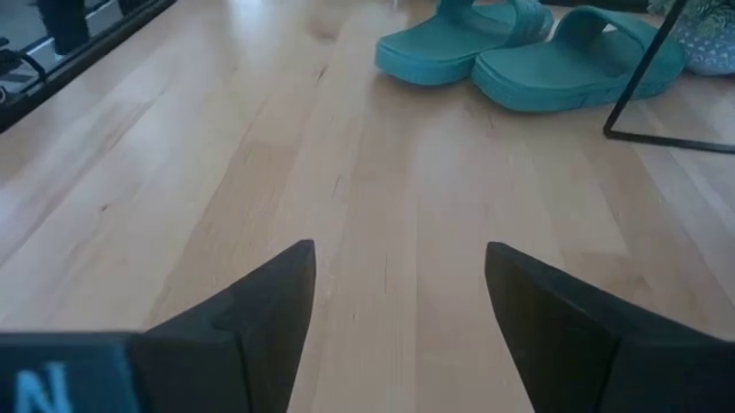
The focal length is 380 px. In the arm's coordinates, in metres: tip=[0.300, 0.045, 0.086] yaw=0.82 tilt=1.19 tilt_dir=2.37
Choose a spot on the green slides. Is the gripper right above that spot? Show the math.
Green slides: pixel (540, 52)
Spot straight below the gripper: (381, 399)
Gap right in the picture: about 0.165 m
Gap up in the picture: about 0.314 m
Picture right, in the arm's axes = (cos(yaw), sin(yaw)) = (cos(0.82), sin(0.82)) = (0.682, 0.731)
Picture up, in the arm's axes = (-sin(yaw), cos(yaw)) = (-0.731, 0.682)
Move = gap right * picture right + gap up * picture up = 0.165 * (0.682, 0.731) + 0.314 * (-0.731, 0.682) = (-0.117, 0.335) m
Target = tip + move = (0.300, 0.045) + (-0.117, 0.335) = (0.183, 0.380) m
Length of the move = sqrt((-0.117)^2 + 0.335^2) = 0.355 m
Lined up (within 0.02 m)? 0.355 >= 0.02, so no
